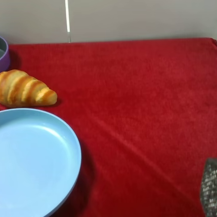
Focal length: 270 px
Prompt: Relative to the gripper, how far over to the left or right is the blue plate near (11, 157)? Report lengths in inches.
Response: Around 4.5 in left.

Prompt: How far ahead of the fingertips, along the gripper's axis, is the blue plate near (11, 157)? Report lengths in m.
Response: 0.268 m forward.

